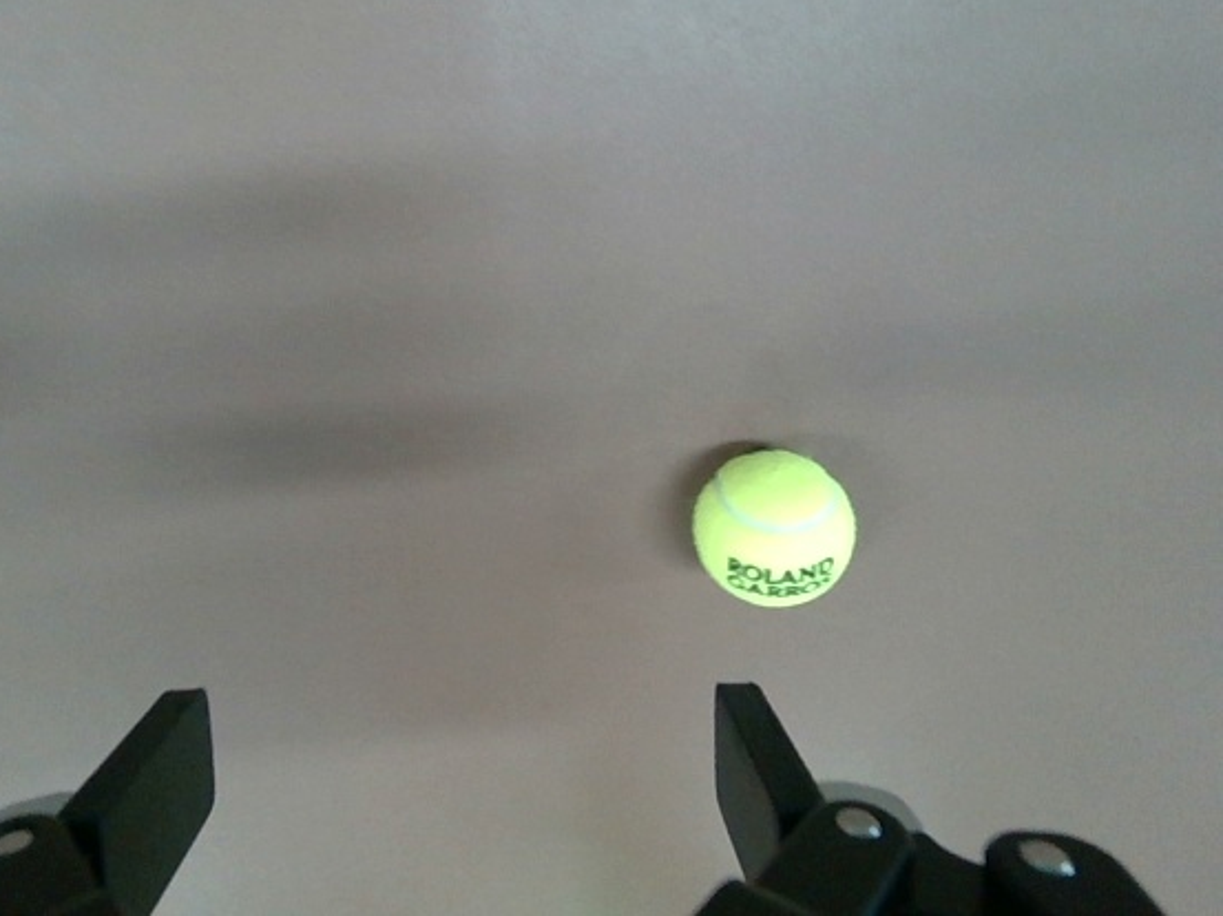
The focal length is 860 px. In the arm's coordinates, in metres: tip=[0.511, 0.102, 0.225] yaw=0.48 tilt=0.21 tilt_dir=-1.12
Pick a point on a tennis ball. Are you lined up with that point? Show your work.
Tennis ball: at (772, 518)
Where the gripper would land: (494, 349)
Gap right in the picture ≈ 0.119 m
Gap up in the picture ≈ -0.063 m
Picture right, in the arm's axes = (cos(yaw), sin(yaw)) = (cos(0.48), sin(0.48)) = (0.887, 0.462)
Picture up, in the arm's axes = (-sin(yaw), cos(yaw)) = (-0.462, 0.887)
Move = gap right × picture right + gap up × picture up = 0.119 × (0.887, 0.462) + (-0.063) × (-0.462, 0.887) = (0.135, -0.001) m
New position = tip + move = (0.511, 0.102) + (0.135, -0.001) = (0.646, 0.101) m
Distance to move = √(0.135² + (-0.001)²) = 0.135 m
Lined up (within 0.02 m)? 0.135 ≥ 0.02, so no
